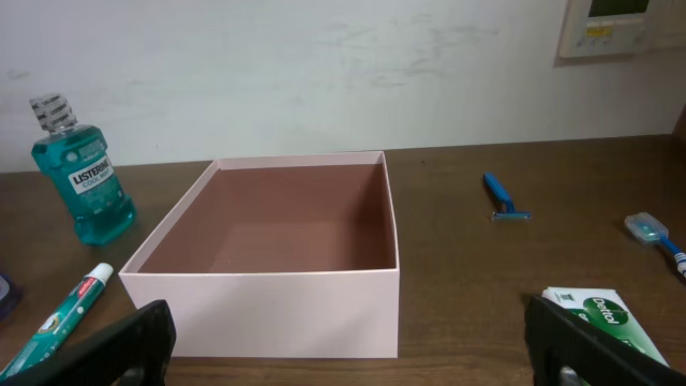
The white label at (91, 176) is out of line with the gripper, and to fix that it must be moved in the image to the right.
For it to be horizontally centred in the picture, the bottle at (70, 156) would have to travel to the right.
